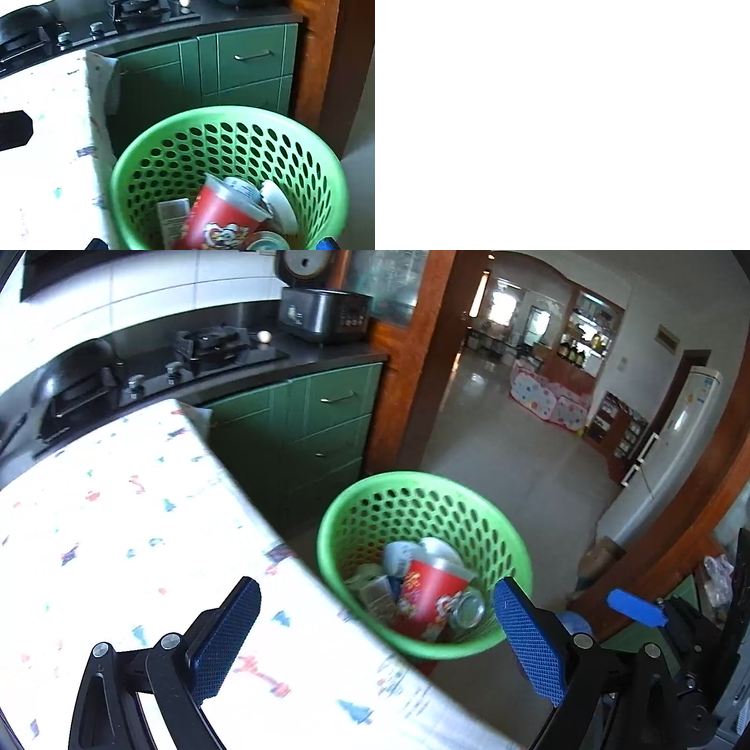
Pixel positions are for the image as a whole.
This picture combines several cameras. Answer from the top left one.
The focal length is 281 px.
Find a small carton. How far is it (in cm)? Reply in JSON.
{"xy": [172, 220], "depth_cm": 35.0}
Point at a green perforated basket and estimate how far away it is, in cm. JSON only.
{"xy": [166, 152], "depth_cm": 39.5}
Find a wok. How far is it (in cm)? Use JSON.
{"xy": [20, 29], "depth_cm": 68.6}
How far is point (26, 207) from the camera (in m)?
0.26
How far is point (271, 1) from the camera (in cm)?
88.5
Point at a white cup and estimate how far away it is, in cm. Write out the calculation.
Location: (279, 204)
Opposite edges: (269, 179), (288, 235)
Size in pixels = √((288 - 269)² + (235 - 179)²) = 59 px
Real size ≈ 8.6 cm
Distance from the camera = focal length · real size / size in pixels = 281 · 8.6 / 59 = 41.0 cm
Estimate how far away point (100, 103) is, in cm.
50.8
